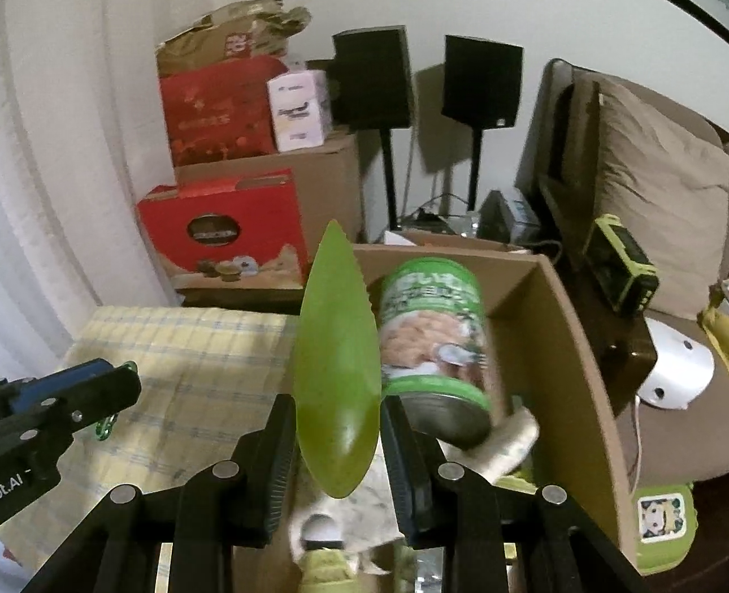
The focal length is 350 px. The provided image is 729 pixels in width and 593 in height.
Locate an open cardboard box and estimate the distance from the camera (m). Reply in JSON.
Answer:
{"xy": [565, 335], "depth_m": 0.252}

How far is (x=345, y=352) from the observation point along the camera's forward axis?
0.117 m

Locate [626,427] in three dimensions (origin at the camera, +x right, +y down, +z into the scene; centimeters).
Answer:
(43.8, 20.3, 42.4)

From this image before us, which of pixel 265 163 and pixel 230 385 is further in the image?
pixel 265 163

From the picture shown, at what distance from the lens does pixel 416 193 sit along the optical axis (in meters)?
0.952

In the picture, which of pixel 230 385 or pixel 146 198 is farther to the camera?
pixel 146 198

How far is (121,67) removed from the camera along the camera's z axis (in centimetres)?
39.7

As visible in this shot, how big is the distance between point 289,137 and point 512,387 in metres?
0.521

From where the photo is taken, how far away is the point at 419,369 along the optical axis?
0.210 metres

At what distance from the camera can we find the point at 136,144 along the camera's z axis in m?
0.486

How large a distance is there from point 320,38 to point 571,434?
2.974 ft

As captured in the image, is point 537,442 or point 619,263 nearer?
point 537,442

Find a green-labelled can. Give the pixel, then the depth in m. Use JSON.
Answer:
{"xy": [435, 341], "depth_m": 0.225}

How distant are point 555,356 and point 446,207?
770mm

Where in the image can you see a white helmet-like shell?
[678,375]

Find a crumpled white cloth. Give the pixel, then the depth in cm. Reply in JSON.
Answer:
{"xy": [491, 443], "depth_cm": 20.5}

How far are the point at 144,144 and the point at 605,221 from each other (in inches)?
30.65

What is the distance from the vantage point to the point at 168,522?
0.189 ft

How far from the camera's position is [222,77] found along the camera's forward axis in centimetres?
46.4

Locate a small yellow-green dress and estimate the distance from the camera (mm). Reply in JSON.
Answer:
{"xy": [328, 590], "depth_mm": 144}

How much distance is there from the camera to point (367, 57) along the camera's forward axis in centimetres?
51.6

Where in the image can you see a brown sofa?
(684,211)

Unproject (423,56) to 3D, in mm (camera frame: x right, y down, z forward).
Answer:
(157, -590, 702)
